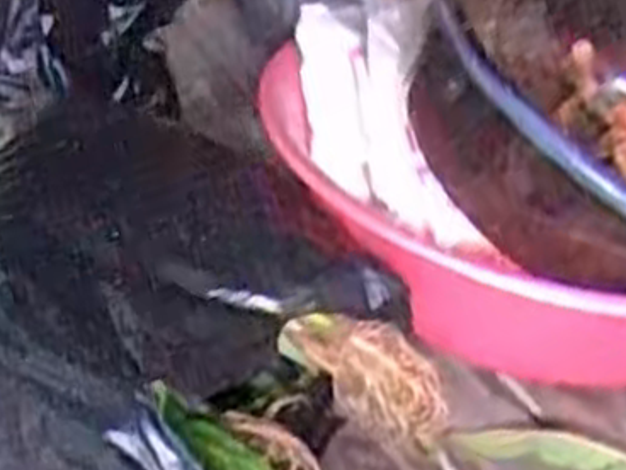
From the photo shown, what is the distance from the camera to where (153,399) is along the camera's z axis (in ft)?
1.67

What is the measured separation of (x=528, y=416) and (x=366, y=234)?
0.494 ft

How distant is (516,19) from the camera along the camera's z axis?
900 millimetres

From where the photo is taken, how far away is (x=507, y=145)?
0.72 metres

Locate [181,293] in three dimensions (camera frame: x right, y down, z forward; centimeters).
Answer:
(-6.5, 2.9, 61.6)

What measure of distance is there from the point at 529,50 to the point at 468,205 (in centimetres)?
20.2

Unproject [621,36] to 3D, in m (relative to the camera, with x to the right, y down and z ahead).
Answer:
(0.201, -0.130, 0.851)

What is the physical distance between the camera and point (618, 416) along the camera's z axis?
2.481ft

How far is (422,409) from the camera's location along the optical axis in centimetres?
69.9

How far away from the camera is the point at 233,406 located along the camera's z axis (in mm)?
600

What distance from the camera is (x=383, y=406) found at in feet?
2.27

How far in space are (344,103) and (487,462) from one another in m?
0.28

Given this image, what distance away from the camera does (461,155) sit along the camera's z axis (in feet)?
2.44

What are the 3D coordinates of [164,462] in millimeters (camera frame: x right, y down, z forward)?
(-59, 90, 493)

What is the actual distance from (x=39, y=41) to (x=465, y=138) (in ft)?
0.96

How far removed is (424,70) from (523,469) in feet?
0.78

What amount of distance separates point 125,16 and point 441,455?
1.260 ft

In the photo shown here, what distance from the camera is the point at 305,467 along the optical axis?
59.1 centimetres
